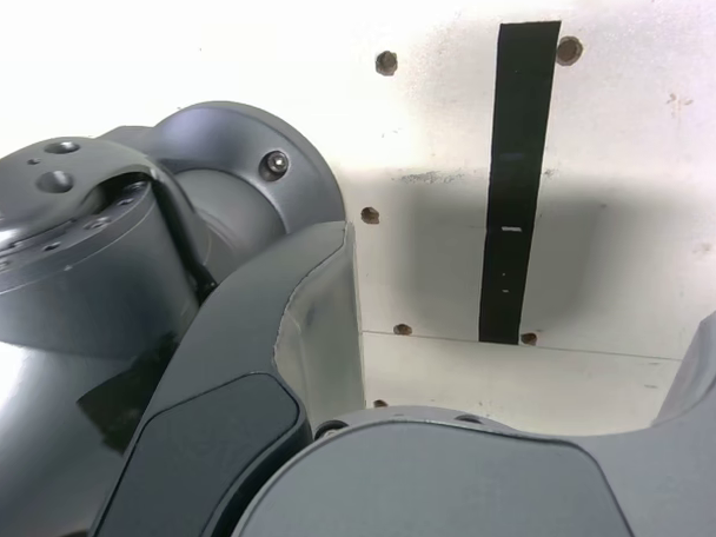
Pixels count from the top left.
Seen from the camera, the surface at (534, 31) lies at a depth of 16 centimeters.
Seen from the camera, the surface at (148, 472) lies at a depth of 6 centimeters.
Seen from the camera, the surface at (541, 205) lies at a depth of 19 centimeters.
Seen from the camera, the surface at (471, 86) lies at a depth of 17 centimeters.
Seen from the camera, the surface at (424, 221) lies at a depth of 21 centimeters.
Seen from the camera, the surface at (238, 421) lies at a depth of 7 centimeters.
